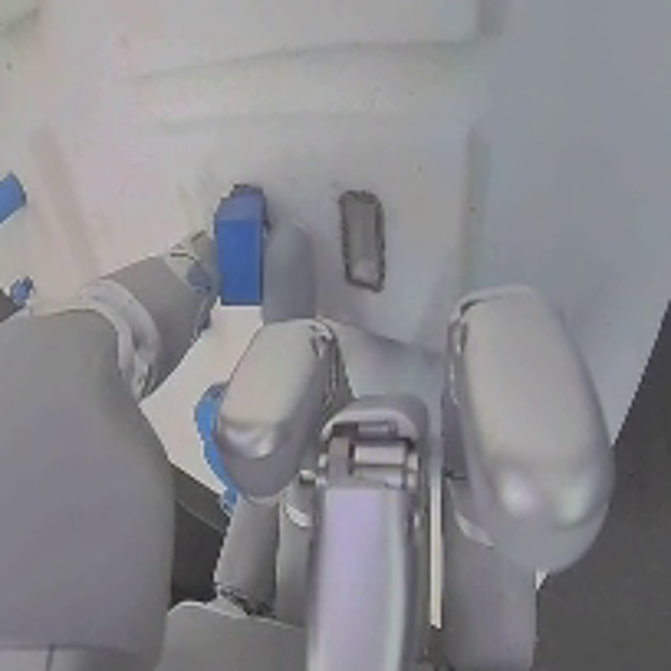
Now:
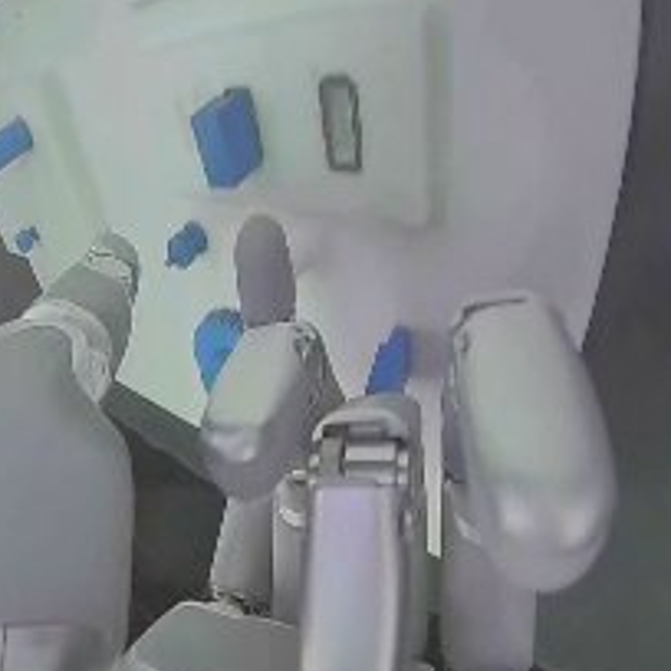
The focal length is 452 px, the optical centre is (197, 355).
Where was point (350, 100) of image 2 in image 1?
[374, 217]
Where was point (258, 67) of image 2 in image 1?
[273, 167]
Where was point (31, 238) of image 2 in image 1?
[27, 288]
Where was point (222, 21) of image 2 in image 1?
[232, 108]
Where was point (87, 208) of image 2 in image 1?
[84, 272]
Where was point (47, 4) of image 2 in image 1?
[40, 62]
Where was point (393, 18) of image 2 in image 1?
[431, 139]
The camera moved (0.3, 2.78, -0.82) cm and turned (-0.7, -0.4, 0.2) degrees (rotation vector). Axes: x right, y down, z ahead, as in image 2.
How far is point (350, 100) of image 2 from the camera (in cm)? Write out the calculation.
Same point in image 1: (374, 217)
Lens distortion: too large to triangulate
Depth ≈ 11.3 cm
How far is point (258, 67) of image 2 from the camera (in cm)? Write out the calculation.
Same point in image 1: (273, 167)
Lens distortion: too large to triangulate
Depth ≈ 12.7 cm
